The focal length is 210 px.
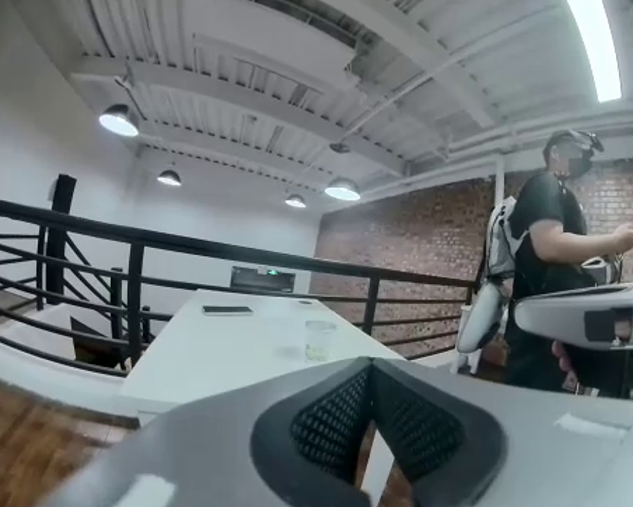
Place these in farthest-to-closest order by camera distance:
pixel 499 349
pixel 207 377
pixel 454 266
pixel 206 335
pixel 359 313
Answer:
1. pixel 359 313
2. pixel 454 266
3. pixel 499 349
4. pixel 206 335
5. pixel 207 377

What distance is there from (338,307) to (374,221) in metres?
2.229

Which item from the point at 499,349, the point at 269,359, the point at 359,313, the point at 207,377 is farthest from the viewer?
the point at 359,313

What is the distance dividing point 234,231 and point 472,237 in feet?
17.772

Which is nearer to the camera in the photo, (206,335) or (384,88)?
(206,335)

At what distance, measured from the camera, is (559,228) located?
412 millimetres

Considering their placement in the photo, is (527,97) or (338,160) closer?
(527,97)

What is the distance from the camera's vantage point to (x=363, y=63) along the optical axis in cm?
169.0

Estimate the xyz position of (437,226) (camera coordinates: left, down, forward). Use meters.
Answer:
(-1.730, -0.406, 2.697)

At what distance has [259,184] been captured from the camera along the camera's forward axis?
5.793 metres

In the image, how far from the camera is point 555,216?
16.73 inches

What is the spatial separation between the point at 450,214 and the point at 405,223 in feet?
2.982

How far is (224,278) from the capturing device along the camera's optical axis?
5.669 metres

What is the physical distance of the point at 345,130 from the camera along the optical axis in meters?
2.981

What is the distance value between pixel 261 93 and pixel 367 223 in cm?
311.9

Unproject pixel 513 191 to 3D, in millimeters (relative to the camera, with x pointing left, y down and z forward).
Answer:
(-2187, -740, 1687)

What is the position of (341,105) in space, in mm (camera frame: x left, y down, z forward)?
(-244, -1984, 2498)

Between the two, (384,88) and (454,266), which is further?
(454,266)

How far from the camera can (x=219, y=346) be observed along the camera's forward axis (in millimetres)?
467

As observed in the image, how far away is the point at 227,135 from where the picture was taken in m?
4.010

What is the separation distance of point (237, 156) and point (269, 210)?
1897 mm

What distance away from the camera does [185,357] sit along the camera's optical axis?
0.387 metres

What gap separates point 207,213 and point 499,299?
6096 mm
